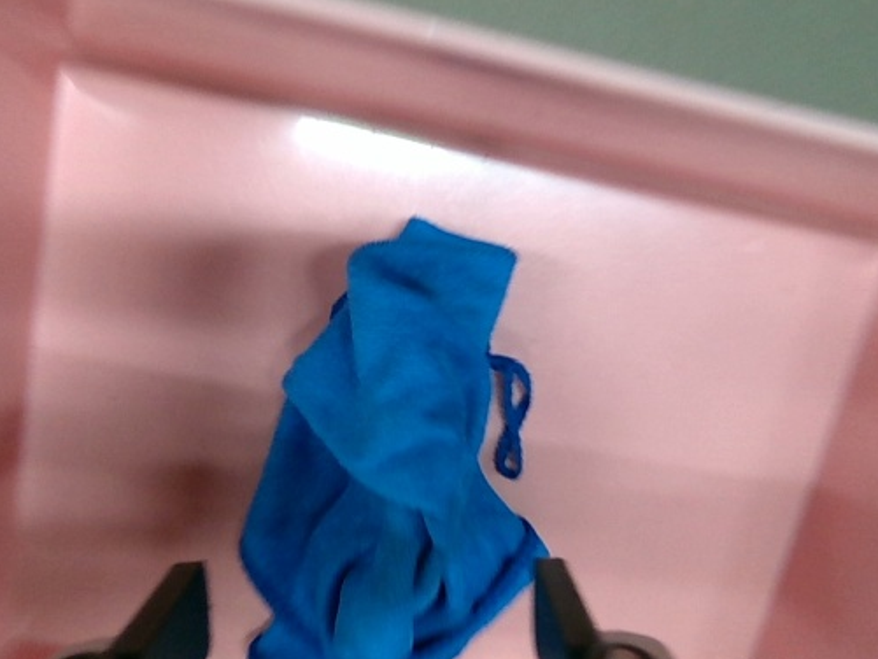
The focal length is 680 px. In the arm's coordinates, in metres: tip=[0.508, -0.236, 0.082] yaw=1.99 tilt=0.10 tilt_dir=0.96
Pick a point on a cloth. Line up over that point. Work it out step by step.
Cloth: at (381, 551)
Going straight down, the gripper lands at: (369, 512)
Gap right in the image ≈ 0.003 m
Gap up in the image ≈ -0.011 m
Image right, in the arm's axes = (cos(yaw), sin(yaw)) = (cos(1.99), sin(1.99)) = (-0.407, 0.913)
Image up, in the arm's axes = (-sin(yaw), cos(yaw)) = (-0.913, -0.407)
Move = gap right × image right + gap up × image up = 0.003 × (-0.407, 0.913) + (-0.011) × (-0.913, -0.407) = (0.009, 0.007) m
Goal = tip + move = (0.508, -0.236) + (0.009, 0.007) = (0.517, -0.229) m
Length of the move = √(0.009² + 0.007²) = 0.011 m
Lined up to begin with (within 0.02 m)? 0.011 < 0.02, so yes
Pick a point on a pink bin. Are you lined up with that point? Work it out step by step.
Pink bin: at (127, 153)
Going straight down, the gripper lands at: (369, 512)
Gap right in the image ≈ -0.076 m
Gap up in the image ≈ 0.106 m
Image right, in the arm's axes = (cos(yaw), sin(yaw)) = (cos(1.99), sin(1.99)) = (-0.407, 0.913)
Image up, in the arm's axes = (-sin(yaw), cos(yaw)) = (-0.913, -0.407)
Move = gap right × image right + gap up × image up = -0.076 × (-0.407, 0.913) + 0.106 × (-0.913, -0.407) = (-0.066, -0.113) m
Goal = tip + move = (0.508, -0.236) + (-0.066, -0.113) = (0.442, -0.349) m
Length of the move = √((-0.066)² + (-0.113)²) = 0.131 m
Lined up (within 0.02 m)? 0.131 ≥ 0.02, so no
